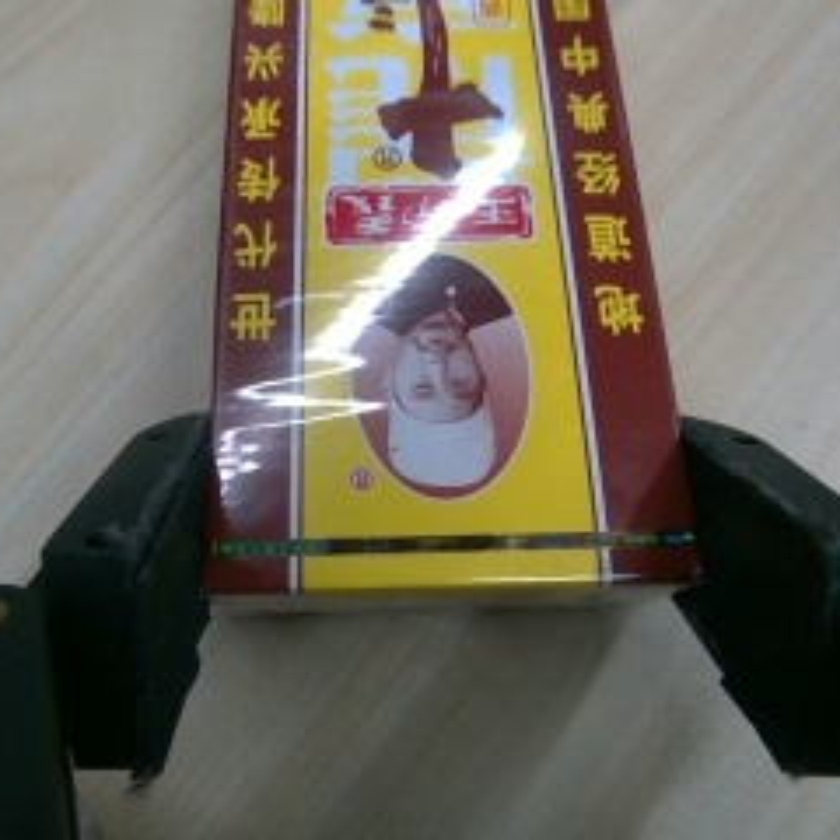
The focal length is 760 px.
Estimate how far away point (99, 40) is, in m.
0.149
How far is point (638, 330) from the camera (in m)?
0.087
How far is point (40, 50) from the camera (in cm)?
14.9
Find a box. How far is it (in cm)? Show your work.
Position in the image: (449, 460)
Opposite edges: (218, 302), (656, 302)
Span in the image = 656 - 218 = 438 px
True span ≈ 5.1 cm
Distance = focal length * true span / span in the image = 760 * 5.1 / 438 = 8.8 cm
